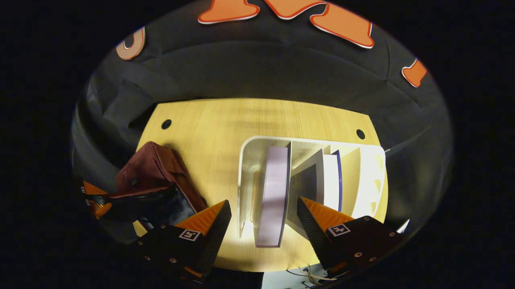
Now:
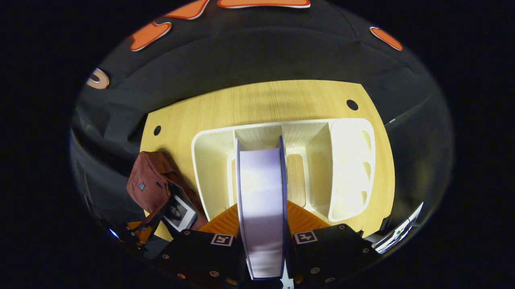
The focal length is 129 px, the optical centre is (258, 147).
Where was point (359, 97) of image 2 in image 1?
[366, 127]
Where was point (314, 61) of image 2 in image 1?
[343, 91]
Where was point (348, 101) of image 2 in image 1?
[358, 130]
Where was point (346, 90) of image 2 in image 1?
[357, 120]
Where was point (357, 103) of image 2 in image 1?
[365, 133]
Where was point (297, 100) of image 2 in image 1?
[318, 122]
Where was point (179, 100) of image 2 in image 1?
[199, 98]
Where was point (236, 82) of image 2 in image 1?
[267, 94]
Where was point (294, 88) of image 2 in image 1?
[315, 111]
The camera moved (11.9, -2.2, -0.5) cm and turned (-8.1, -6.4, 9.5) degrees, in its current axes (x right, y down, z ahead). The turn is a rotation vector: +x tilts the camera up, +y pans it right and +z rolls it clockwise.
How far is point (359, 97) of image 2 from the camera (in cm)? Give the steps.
Match in image 1: (366, 127)
Lens distortion: too large to triangulate
Depth by eye ≈ 39.0 cm
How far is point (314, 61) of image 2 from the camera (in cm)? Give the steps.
Match in image 1: (343, 91)
Lens distortion: too large to triangulate
Depth by eye ≈ 26.4 cm
